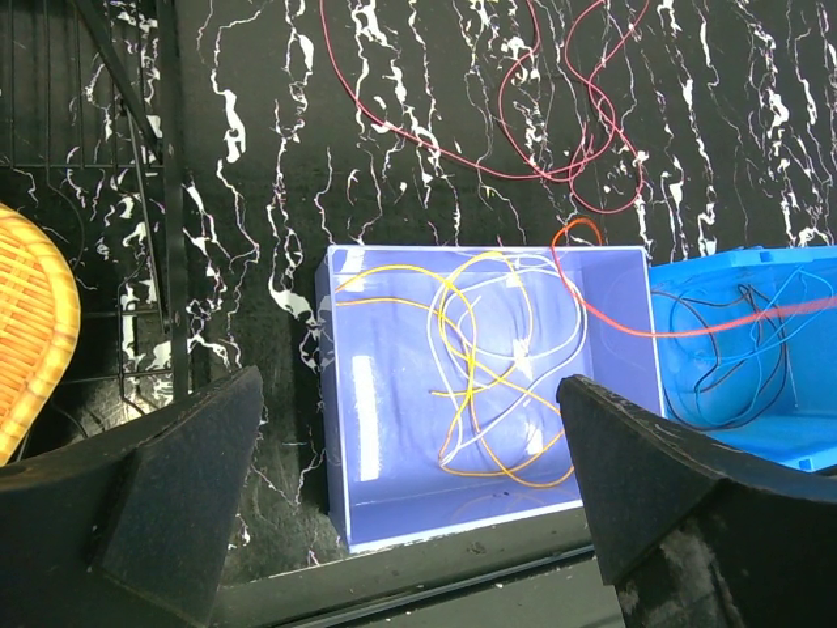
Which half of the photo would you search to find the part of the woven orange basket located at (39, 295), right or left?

left

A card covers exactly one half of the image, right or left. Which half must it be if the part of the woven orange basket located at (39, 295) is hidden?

left

